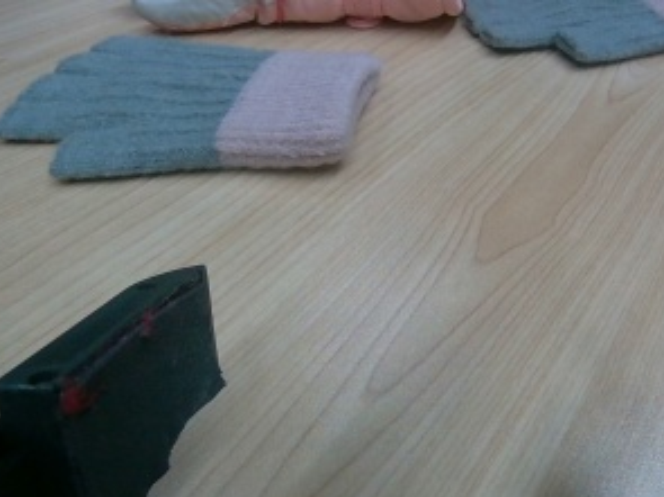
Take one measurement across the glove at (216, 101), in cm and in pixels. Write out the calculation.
Real size ≈ 16.2 cm
Edge pixels: (2, 113), (373, 93)
Size in pixels = √((373 - 2)² + (113 - 93)²) = 372 px
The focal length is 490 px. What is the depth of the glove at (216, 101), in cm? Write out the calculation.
Distance from the camera = focal length · real size / size in pixels = 490 · 16.2 / 372 = 21.3 cm
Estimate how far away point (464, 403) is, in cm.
12.9
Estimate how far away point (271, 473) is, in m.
0.116
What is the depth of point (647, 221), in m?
0.177
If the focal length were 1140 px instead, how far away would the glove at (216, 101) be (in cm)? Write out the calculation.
Distance from the camera = focal length · real size / size in pixels = 1140 · 16.2 / 372 = 49.6 cm
